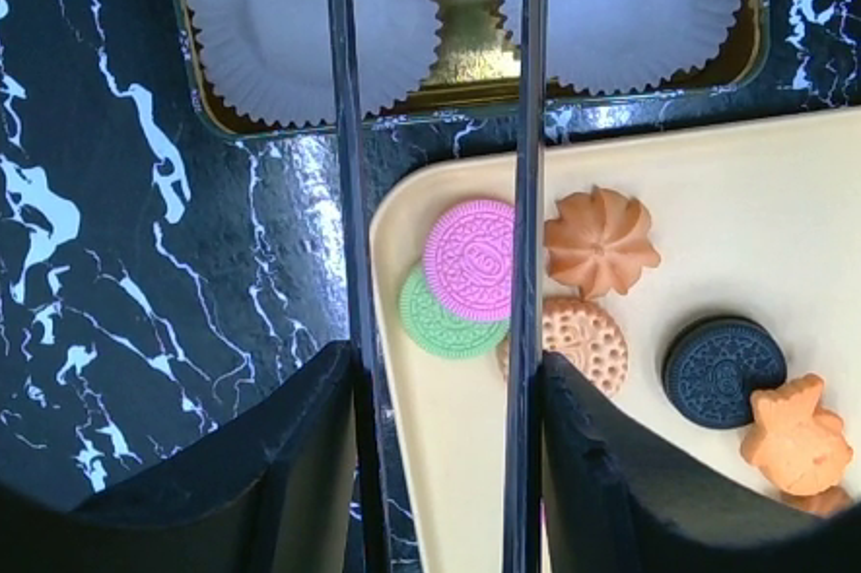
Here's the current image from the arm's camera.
**If this photo were rotated 360 degrees, which side would the orange star-shaped cookie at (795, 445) be on, right or left?**
right

**Which way should the wrist camera pan, right or left, to push the pale yellow tray at (788, 218) out of the image soonest?**
left

**Would turning the camera left reduce the error in centring the orange star-shaped cookie?**
no

